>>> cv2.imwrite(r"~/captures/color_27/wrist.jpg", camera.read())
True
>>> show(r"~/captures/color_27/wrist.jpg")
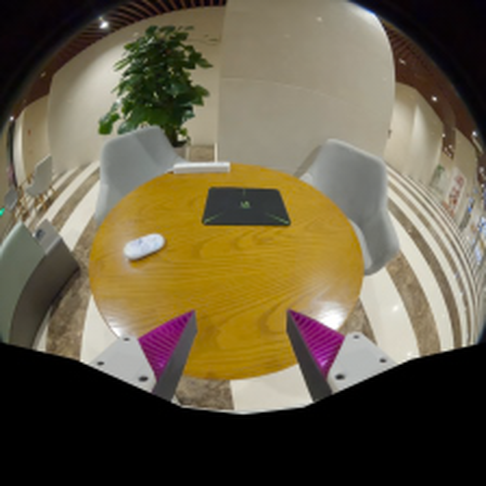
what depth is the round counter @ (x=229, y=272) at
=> 40.1 cm
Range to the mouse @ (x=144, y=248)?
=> 40.2 cm
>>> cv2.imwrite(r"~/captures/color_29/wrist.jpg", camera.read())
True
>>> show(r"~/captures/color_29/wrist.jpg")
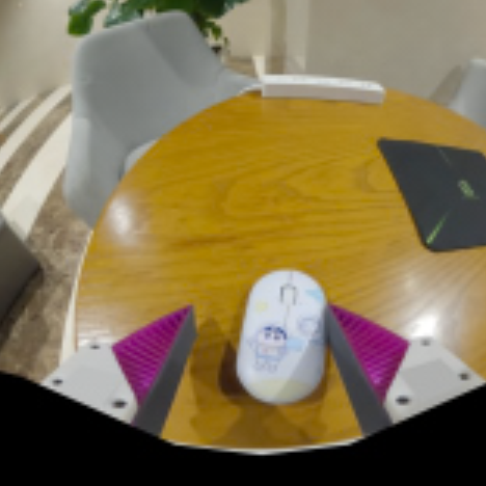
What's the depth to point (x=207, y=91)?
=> 89.1 cm
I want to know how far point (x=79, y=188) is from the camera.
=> 52.2 cm
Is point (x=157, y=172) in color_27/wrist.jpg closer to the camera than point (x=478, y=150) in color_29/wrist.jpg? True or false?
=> false
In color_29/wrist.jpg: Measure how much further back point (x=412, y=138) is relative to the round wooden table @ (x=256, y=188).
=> 5.7 cm
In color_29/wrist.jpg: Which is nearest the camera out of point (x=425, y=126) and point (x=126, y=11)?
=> point (x=425, y=126)
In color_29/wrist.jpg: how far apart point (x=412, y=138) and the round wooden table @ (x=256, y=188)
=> 28.1 cm
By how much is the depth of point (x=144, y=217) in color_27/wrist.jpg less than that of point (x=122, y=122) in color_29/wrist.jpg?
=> 30.4 cm
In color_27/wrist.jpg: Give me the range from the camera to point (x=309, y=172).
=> 112.4 cm
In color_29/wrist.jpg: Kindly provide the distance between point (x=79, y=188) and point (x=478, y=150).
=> 82.0 cm
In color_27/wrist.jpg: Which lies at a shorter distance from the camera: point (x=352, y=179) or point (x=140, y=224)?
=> point (x=140, y=224)
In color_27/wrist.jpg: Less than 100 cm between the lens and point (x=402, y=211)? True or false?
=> false
